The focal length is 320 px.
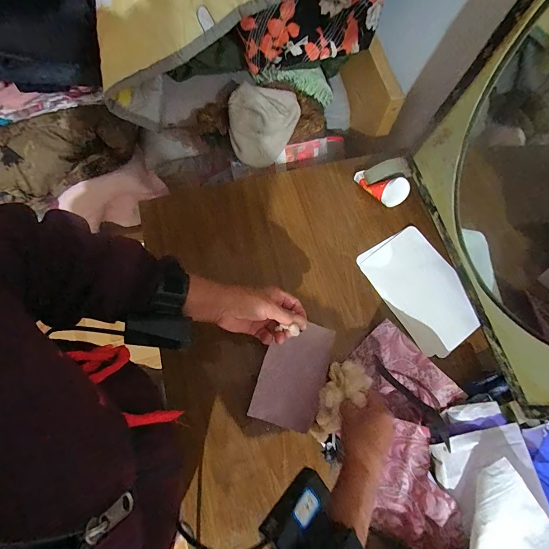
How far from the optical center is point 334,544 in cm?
27.1

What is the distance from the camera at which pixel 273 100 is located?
57.5 cm

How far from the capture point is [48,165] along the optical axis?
61.2 cm

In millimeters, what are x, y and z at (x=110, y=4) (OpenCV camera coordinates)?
(-234, -384, 451)

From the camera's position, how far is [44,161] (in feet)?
1.979

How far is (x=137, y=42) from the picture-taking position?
0.495 meters

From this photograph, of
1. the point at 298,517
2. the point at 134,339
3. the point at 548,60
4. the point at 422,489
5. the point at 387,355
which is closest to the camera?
the point at 298,517

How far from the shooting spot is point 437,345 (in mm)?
489

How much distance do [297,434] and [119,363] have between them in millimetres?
264

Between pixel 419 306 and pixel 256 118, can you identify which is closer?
pixel 419 306

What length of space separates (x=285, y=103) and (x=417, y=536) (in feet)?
2.237

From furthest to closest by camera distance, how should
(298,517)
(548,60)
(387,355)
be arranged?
(548,60) → (387,355) → (298,517)

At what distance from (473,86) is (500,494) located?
1.592ft

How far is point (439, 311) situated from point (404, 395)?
0.496 feet

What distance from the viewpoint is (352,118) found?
0.808 meters

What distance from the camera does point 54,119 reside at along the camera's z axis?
58.6 cm

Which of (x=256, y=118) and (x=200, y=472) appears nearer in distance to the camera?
(x=200, y=472)

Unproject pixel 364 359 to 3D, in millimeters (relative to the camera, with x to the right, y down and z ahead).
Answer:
(137, 129, 478)

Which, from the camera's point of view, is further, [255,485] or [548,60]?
[548,60]

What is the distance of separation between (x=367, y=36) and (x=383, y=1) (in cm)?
5.4

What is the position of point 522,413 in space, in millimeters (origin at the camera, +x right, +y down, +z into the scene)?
(327, 183, 415)

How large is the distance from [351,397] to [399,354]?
103 mm

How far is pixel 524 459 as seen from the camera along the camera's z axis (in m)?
0.379
